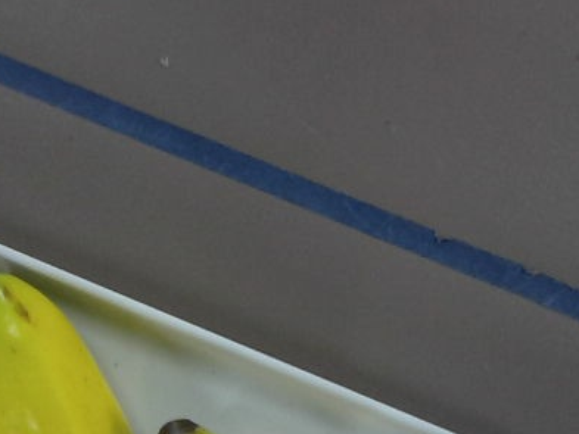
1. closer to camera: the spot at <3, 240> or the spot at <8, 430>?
the spot at <8, 430>
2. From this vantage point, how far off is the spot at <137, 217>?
8.9 in
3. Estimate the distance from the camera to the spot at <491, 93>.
9.4 in
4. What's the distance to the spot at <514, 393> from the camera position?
8.5 in
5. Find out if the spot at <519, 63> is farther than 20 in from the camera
no
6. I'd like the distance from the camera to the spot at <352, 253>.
8.9 in
